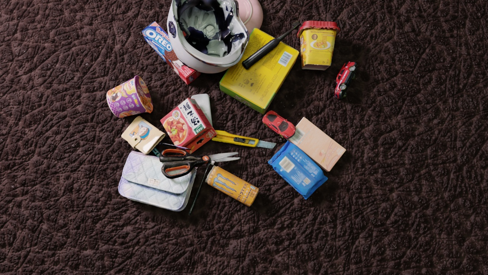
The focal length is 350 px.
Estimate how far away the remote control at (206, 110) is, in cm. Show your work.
Edge pixels: (191, 96), (212, 125)
Physical size across the line of sight: about 10.7 cm
Apparent size = sqrt((212 - 191)^2 + (125 - 96)^2) = 36 px
Depth = focal length * physical size / apparent size = 350 * 10.7 / 36 = 104.0 cm
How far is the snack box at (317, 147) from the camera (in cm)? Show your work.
Edge pixels: (295, 126), (338, 159)
Physical size across the line of sight: about 16.0 cm
Apparent size = sqrt((338 - 295)^2 + (159 - 126)^2) = 54 px
Depth = focal length * physical size / apparent size = 350 * 16.0 / 54 = 103.7 cm
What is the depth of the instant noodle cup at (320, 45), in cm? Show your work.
Edge pixels: (318, 20), (318, 70)
Physical size across the line of sight: about 14.7 cm
Apparent size = 70 - 20 = 50 px
Depth = focal length * physical size / apparent size = 350 * 14.7 / 50 = 102.9 cm
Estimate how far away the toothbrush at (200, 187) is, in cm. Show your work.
Edge pixels: (212, 161), (188, 212)
Physical size across the line of sight: about 16.3 cm
Apparent size = sqrt((212 - 188)^2 + (212 - 161)^2) = 56 px
Depth = focal length * physical size / apparent size = 350 * 16.3 / 56 = 101.9 cm
